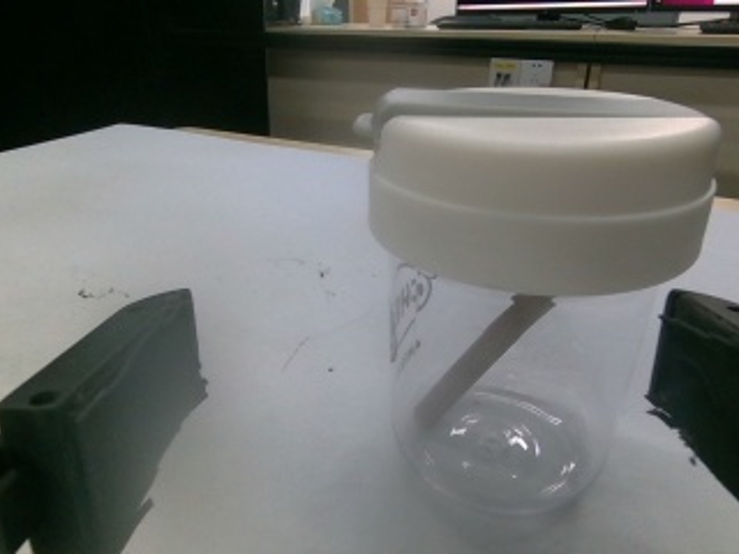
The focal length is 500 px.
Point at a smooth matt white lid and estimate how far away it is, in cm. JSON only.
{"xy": [553, 206], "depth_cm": 9.5}
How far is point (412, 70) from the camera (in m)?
1.490
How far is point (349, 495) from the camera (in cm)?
16.0
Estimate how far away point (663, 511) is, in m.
0.154
